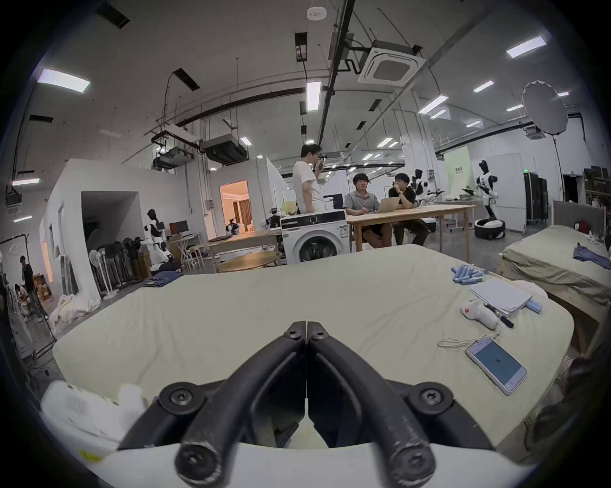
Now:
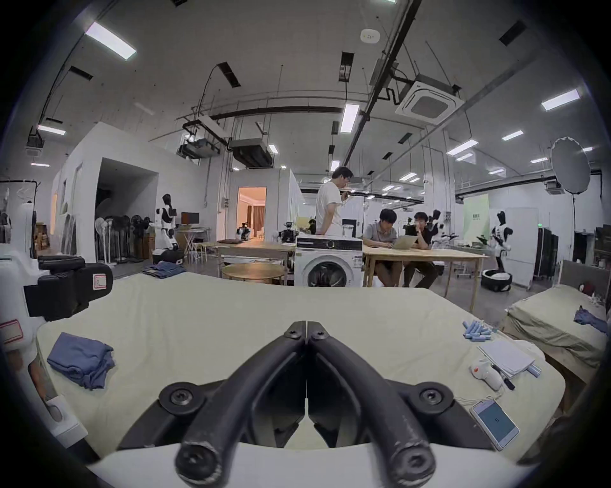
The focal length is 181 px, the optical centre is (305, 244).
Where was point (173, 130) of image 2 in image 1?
[143, 147]
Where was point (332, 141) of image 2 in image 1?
[302, 122]
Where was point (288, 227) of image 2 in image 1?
[274, 213]
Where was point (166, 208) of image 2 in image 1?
[153, 223]
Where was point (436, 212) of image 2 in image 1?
[418, 171]
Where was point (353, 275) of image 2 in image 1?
[342, 244]
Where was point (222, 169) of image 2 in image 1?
[200, 172]
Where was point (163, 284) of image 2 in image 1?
[163, 291]
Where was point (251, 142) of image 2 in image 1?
[222, 140]
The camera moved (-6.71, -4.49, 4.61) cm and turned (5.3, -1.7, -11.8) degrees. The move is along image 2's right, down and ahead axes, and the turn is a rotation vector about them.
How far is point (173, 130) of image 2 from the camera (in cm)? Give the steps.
In image 1: (143, 147)
Lens distortion: too large to triangulate
Depth ≈ 485.2 cm
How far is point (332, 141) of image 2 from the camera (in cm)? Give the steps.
In image 1: (302, 122)
Lens distortion: too large to triangulate
Depth ≈ 781.4 cm
